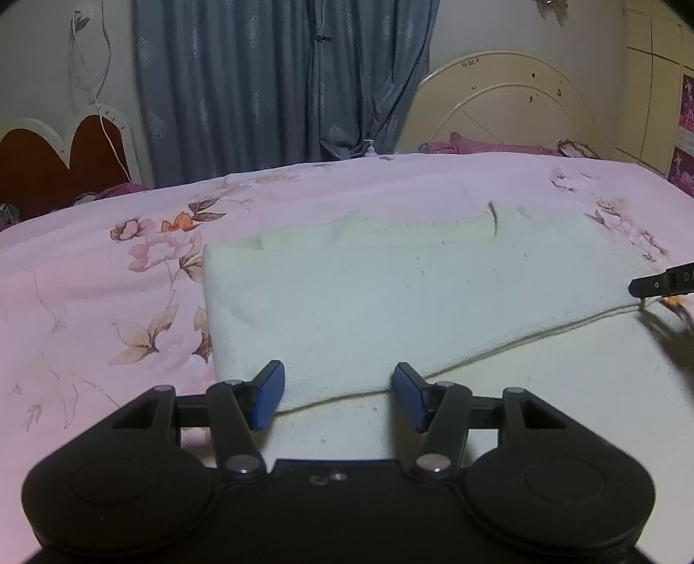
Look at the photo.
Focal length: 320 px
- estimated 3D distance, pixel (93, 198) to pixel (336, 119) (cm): 118.5
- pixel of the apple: No apple in this image.
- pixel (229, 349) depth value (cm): 16.8
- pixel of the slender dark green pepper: Not in view.
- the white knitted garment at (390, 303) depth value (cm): 19.8
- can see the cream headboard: Yes.
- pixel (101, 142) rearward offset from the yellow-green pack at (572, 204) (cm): Not in frame.
